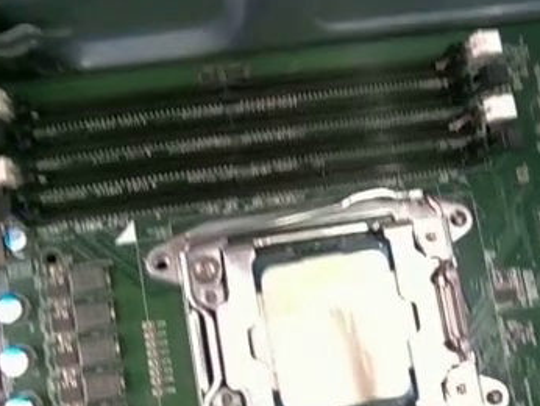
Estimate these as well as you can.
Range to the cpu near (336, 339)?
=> 7.0 inches
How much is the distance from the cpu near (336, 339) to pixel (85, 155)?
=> 3.7 inches
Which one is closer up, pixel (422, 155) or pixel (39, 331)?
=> pixel (39, 331)
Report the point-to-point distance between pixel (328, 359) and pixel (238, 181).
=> 2.4 inches
